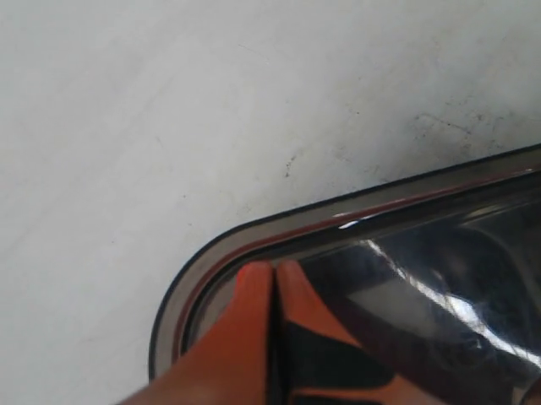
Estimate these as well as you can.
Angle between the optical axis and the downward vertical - 17 degrees
